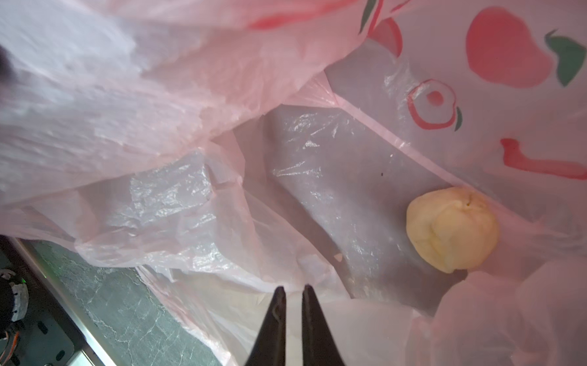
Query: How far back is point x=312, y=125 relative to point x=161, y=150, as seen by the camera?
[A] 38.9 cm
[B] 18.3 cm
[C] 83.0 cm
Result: [B] 18.3 cm
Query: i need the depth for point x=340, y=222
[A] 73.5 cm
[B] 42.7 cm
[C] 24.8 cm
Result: [C] 24.8 cm
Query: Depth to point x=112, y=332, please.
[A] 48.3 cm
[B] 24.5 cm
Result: [B] 24.5 cm
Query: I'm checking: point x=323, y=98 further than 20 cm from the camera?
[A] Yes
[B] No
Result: [A] Yes
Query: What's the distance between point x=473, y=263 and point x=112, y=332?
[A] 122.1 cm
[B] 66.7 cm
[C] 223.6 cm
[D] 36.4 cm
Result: [D] 36.4 cm
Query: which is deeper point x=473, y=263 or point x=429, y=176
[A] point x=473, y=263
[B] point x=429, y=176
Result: [B] point x=429, y=176
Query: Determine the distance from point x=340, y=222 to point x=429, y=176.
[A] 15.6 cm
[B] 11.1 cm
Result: [B] 11.1 cm
